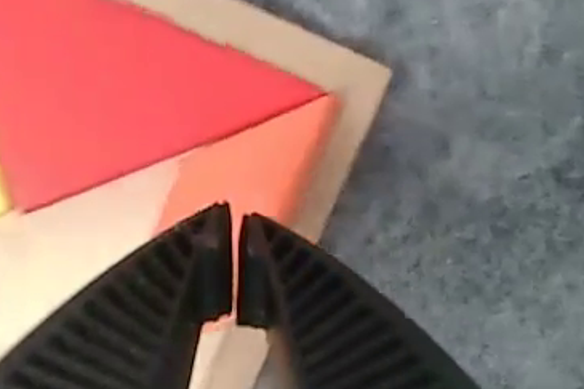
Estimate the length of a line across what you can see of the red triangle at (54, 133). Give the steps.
True size ~ 4.8 cm
Edges: (22, 208), (114, 0)
Apparent size = sqrt((114 - 22)**2 + (208 - 0)**2) = 227 px
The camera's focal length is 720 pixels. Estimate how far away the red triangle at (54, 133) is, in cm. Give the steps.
Distance = focal length * true size / apparent size = 720 * 4.8 / 227 = 15.2 cm
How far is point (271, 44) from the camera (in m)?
0.157
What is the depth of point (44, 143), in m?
0.155
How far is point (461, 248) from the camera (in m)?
0.167
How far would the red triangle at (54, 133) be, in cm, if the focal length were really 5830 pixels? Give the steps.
Distance = focal length * true size / apparent size = 5830 * 4.8 / 227 = 123.3 cm
